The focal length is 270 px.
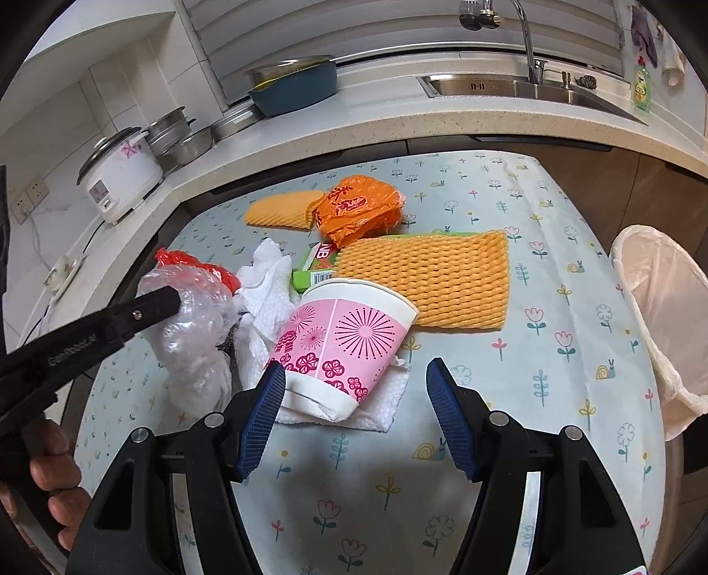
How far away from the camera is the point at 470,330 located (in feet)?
0.605

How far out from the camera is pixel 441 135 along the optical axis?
0.365 m

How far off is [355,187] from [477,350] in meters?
0.216

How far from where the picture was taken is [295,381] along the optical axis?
13.9 cm

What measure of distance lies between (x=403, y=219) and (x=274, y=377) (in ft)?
0.759

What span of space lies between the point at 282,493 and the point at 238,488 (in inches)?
1.50

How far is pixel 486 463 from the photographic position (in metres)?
0.060

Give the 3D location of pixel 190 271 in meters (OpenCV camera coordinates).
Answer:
(-0.119, -0.018, 0.172)

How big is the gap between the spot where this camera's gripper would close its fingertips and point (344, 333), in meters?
0.031

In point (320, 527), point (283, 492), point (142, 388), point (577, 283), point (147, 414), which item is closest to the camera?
point (320, 527)

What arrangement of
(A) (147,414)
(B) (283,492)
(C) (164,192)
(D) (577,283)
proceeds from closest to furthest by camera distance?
1. (B) (283,492)
2. (D) (577,283)
3. (A) (147,414)
4. (C) (164,192)

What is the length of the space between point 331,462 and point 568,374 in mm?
169

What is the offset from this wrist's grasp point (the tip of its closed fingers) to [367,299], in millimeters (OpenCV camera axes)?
(6, -35, 41)

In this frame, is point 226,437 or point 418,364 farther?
point 418,364

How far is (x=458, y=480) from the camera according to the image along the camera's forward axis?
0.125 meters

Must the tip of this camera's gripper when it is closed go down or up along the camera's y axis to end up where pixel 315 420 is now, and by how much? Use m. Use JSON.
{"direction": "down", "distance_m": 0.041}

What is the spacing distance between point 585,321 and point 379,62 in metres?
0.970

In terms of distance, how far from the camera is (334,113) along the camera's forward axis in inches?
18.24

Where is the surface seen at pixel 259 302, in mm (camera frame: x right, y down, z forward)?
(-83, 5, 228)

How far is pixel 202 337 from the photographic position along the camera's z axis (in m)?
0.152

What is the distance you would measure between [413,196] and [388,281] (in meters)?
0.167

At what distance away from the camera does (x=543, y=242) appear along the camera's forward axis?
0.213 meters

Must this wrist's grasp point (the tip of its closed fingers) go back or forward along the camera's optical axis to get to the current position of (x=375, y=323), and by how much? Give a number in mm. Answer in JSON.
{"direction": "forward", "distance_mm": 30}

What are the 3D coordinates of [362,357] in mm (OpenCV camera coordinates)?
(3, 32, 146)

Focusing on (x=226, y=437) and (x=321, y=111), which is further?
(x=321, y=111)

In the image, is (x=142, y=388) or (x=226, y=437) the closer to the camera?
(x=226, y=437)

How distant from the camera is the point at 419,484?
0.130 m
